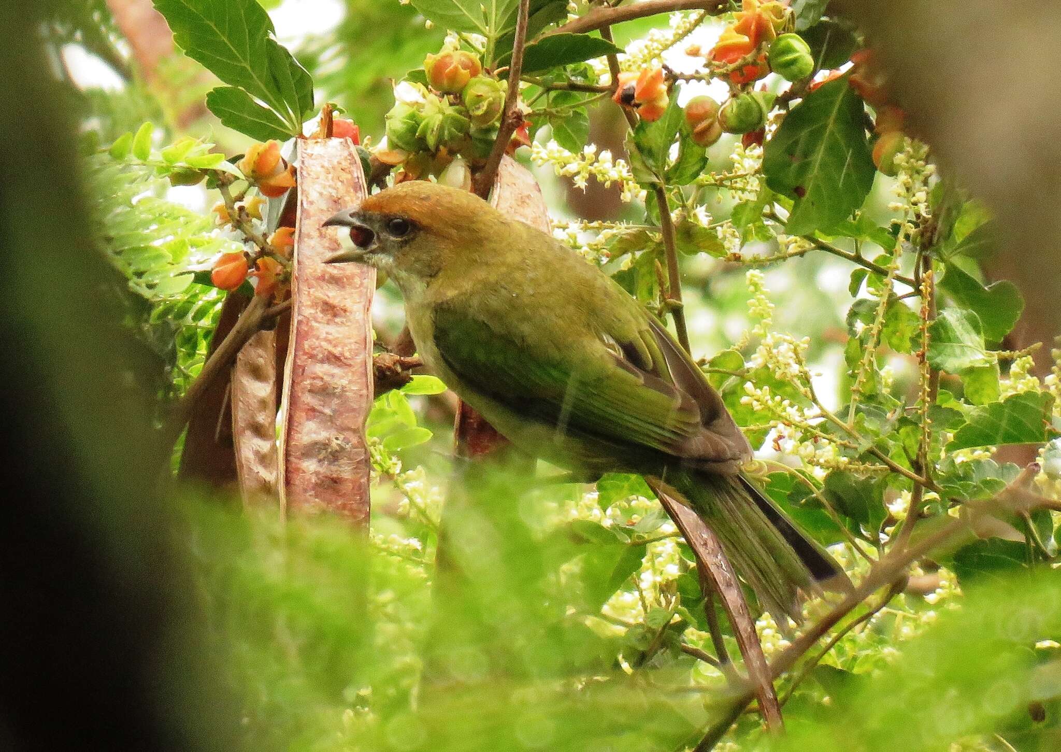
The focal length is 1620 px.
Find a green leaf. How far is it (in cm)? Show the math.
Pixel: (821, 158)
Edges: (807, 232), (836, 79)
Span in the image = √((836 - 807)² + (232 - 79)²) = 156 px
Actual span ≈ 3.9 cm
Depth = focal length × actual span / span in the image = 1620 × 3.9 / 156 = 40.5 cm
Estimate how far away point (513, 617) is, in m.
0.220
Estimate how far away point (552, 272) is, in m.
0.497
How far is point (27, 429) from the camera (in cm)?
20.5
